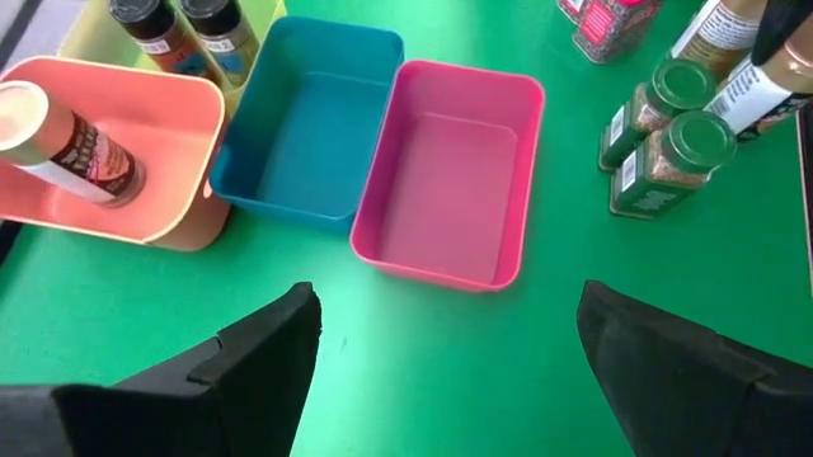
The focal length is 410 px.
> Suppose an object were set at the exact midpoint of the tan lid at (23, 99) and the dark-lidded jar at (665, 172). Would it show up left of the tan lid in the image?
No.
> A gripper sweeps horizontally across the image from the right edge to the left edge. Which does it pass first, the dark-lidded jar or the tan lid?
The dark-lidded jar.
